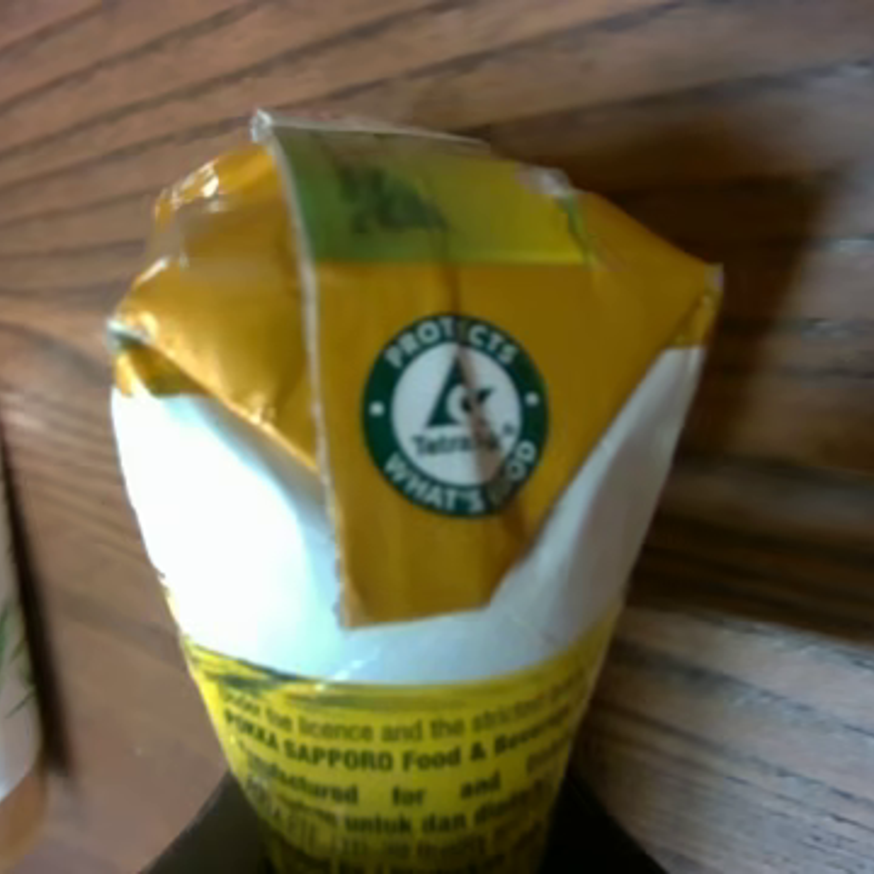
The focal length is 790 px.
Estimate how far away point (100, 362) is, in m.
0.149
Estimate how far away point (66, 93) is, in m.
0.129
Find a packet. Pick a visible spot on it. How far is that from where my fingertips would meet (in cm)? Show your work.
Where the fingertips would meet: at (404, 722), depth ≈ 9.5 cm
Packet: at (409, 328), depth ≈ 5.3 cm
Forward = object depth - fingertip depth = 5.3 - 9.5 = -4.2 cm
Right of the fingertips ≈ 0.0 cm
Down from the fingertips ≈ -4.2 cm
Total distance = √(forward² + right² + down²) = √((-4.2)² + 0.0² + (-4.2)²) = 5.9 cm
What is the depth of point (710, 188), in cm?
8.0
